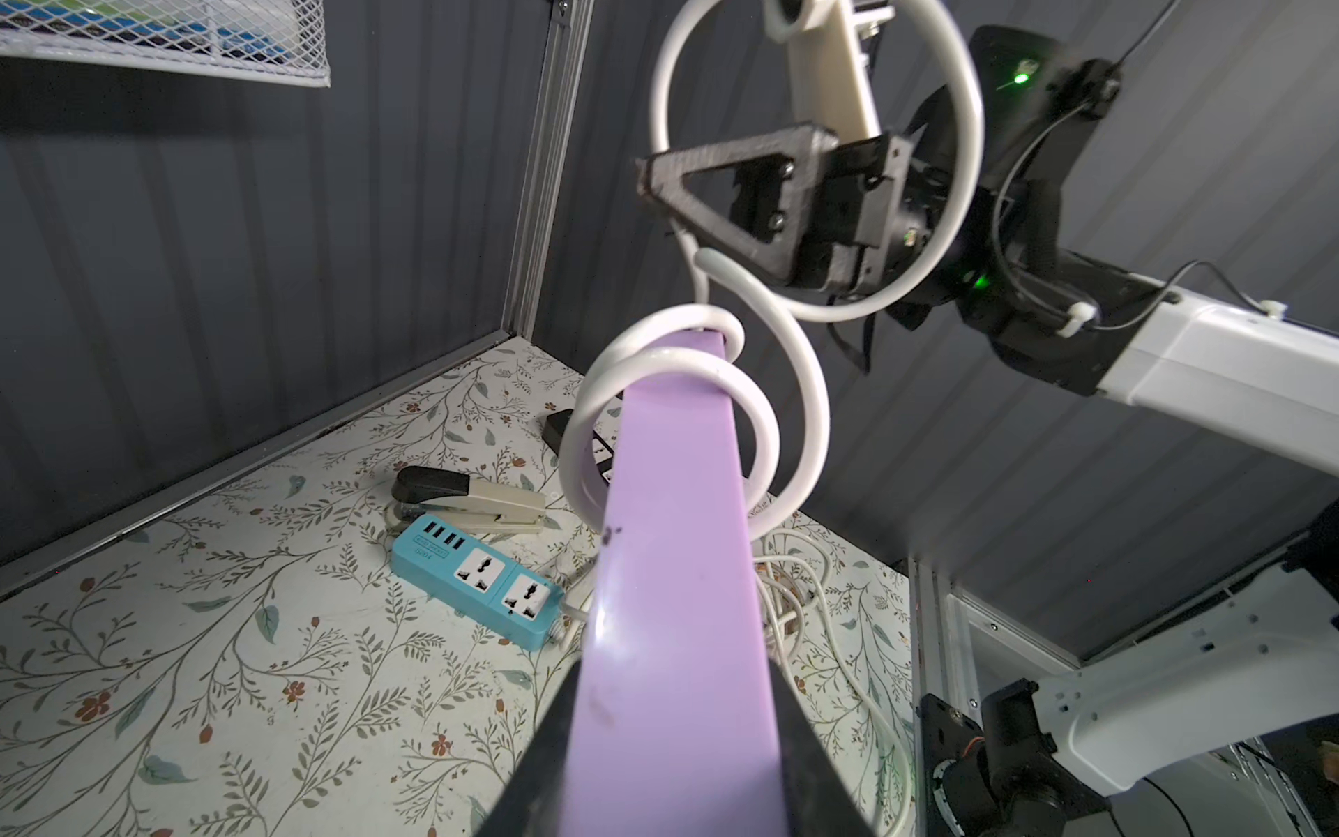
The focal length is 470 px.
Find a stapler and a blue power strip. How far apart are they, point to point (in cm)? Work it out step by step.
Stapler: at (481, 507), depth ≈ 47.6 cm
Blue power strip: at (443, 562), depth ≈ 42.5 cm
Difference in the image plane ≈ 4.0 cm
Depth difference = 47.6 - 42.5 = 5.1 cm
Straight-line distance = √(difference in the image plane² + depth difference²) = √(4.0² + 5.1²) = 6.5 cm
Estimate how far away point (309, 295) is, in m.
0.466
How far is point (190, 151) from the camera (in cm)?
33.4
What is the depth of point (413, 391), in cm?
60.3
